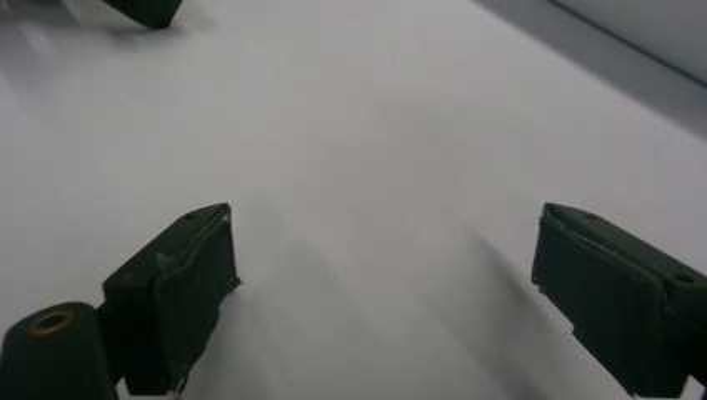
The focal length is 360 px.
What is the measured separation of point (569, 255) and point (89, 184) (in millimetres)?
150

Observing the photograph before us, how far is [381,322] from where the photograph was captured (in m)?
0.104

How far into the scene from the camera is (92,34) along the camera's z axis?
0.168 meters

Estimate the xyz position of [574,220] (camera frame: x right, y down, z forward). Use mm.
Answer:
(48, 5, 79)

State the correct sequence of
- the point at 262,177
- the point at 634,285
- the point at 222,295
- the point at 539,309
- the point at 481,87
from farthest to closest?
the point at 481,87 > the point at 262,177 > the point at 539,309 > the point at 222,295 > the point at 634,285

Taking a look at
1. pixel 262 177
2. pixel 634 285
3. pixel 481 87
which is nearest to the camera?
pixel 634 285

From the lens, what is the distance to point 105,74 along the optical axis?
155 mm

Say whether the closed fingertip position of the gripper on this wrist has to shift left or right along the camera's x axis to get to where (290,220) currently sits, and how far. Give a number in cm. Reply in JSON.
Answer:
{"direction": "left", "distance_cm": 2.9}

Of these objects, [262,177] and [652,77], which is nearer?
[262,177]

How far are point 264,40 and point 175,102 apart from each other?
0.049m

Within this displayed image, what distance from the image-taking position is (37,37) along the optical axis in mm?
165

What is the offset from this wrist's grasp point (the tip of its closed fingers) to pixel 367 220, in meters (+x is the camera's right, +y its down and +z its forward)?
(-0.004, 0.000, 0.008)

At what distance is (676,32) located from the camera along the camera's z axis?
5.59 inches

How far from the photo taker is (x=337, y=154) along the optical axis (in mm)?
134

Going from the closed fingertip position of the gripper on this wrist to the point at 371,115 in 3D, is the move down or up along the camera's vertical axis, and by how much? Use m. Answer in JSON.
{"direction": "up", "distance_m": 0.039}

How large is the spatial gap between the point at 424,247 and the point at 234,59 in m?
0.117

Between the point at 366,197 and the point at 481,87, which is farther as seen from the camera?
the point at 481,87

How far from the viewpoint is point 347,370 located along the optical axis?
98 millimetres

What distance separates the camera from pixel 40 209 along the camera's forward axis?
123 mm

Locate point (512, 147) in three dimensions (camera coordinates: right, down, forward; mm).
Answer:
(59, -19, 135)

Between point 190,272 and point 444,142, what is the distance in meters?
0.100

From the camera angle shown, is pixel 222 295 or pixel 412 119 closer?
pixel 222 295

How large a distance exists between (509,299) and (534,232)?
25 mm

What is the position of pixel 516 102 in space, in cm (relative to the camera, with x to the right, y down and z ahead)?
(6.6, -3.9, 14.6)

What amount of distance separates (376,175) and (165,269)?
0.080 metres

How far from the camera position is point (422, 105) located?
14.5 cm

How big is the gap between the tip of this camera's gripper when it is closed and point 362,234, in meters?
0.009
